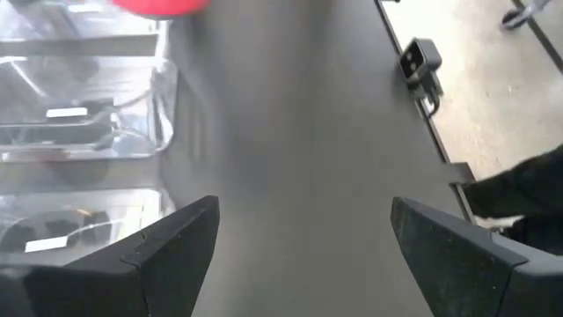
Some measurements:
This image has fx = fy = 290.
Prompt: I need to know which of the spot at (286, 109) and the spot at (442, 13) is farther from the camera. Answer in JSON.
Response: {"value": "spot at (442, 13)"}

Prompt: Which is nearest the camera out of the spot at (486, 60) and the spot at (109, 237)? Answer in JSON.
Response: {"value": "spot at (109, 237)"}

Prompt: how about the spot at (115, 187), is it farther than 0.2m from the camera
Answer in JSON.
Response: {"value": true}

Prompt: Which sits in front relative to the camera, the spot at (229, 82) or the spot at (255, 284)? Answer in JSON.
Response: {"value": "spot at (255, 284)"}

